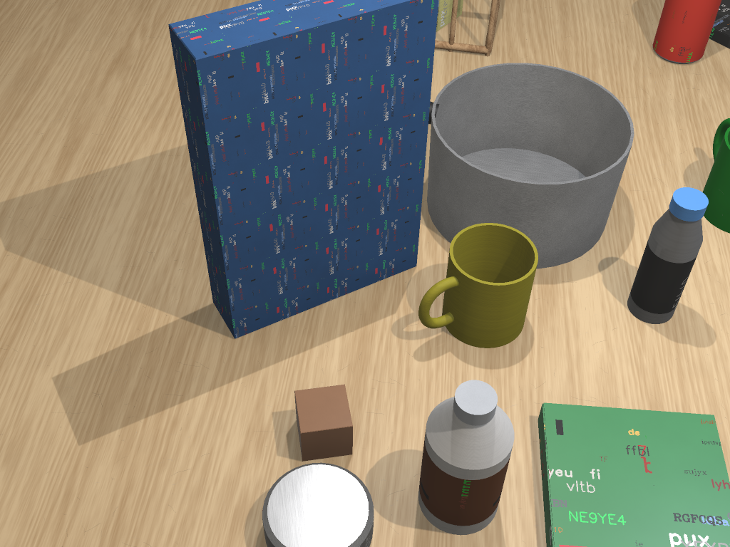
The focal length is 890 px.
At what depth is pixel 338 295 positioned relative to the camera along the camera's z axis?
0.872 metres

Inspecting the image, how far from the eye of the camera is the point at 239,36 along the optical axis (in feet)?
2.091

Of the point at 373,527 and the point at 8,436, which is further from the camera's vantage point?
the point at 8,436

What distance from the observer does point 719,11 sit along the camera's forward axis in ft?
4.041

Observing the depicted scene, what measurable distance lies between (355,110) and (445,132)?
26.4 cm

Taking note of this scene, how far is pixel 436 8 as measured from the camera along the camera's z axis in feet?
2.283

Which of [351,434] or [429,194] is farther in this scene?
[429,194]

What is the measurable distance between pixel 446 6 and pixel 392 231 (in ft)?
1.584

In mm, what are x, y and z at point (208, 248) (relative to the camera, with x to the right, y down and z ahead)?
(-140, -22, 799)

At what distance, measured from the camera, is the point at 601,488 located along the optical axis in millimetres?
705

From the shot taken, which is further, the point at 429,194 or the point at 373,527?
the point at 429,194

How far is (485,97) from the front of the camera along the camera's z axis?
3.213 ft

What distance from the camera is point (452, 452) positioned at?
2.083 feet

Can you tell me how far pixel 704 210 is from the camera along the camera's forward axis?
2.516 feet

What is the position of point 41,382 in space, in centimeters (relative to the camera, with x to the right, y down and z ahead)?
(-28.9, 9.7, 79.9)

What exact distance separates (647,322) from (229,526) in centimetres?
43.5

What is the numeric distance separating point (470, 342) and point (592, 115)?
0.987ft
